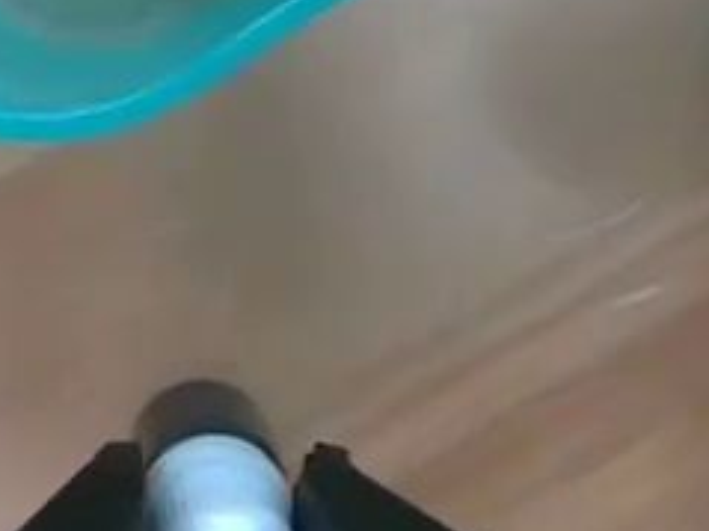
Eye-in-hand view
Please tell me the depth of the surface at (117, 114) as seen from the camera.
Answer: The distance from the camera to the surface at (117, 114) is 6.3 centimeters.
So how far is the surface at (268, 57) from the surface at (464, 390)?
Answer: The surface at (268, 57) and the surface at (464, 390) are 5.3 centimeters apart.
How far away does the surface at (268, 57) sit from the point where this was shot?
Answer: Relative to the camera, the surface at (268, 57) sits at a depth of 12.4 centimeters.
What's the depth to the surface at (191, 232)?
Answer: Along the camera's viewing axis, the surface at (191, 232) is 12.5 centimeters out.
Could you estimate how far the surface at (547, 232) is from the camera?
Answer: The surface at (547, 232) appears at a camera distance of 13.7 centimeters.
